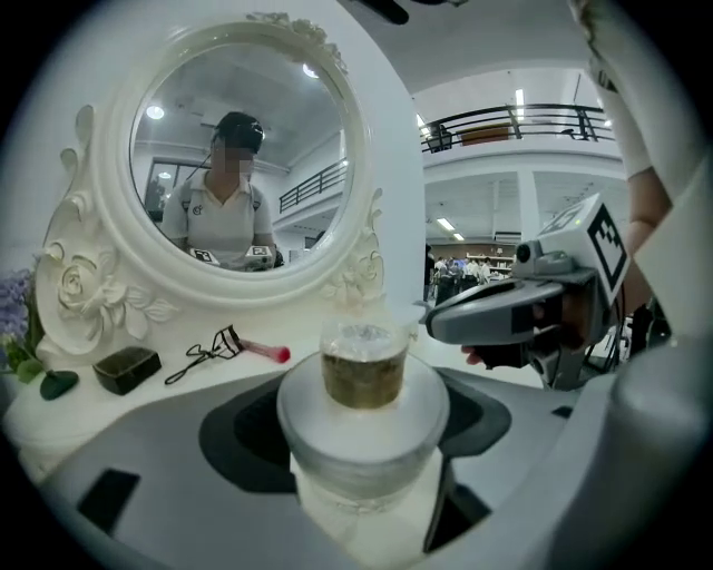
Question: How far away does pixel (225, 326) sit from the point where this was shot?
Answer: Roughly 19.3 cm.

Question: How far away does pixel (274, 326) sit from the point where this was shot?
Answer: Roughly 24.8 cm.

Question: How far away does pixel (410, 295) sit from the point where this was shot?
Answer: Roughly 72.3 cm.

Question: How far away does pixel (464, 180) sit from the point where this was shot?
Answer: Roughly 203.1 cm.

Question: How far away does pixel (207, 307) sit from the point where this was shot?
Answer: Roughly 17.5 cm.

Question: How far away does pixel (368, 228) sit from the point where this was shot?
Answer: Roughly 40.3 cm.

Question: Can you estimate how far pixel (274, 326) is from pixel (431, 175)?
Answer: Roughly 302.2 cm.

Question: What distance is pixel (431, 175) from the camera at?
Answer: Roughly 227.4 cm.

